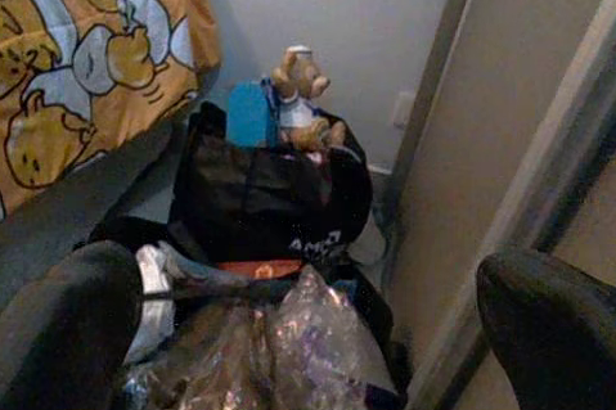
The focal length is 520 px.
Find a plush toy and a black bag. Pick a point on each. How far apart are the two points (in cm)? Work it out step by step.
Plush toy: at (300, 82), depth ≈ 96.3 cm
Black bag: at (246, 203), depth ≈ 88.0 cm
Gap across the image ≈ 24.4 cm
Depth gap = 96.3 − 88.0 = 8.3 cm
Total distance = √(gap across the image² + depth gap²) = √(24.4² + 8.3²) = 25.8 cm
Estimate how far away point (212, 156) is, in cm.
90.2
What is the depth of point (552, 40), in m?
0.477
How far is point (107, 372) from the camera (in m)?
0.090
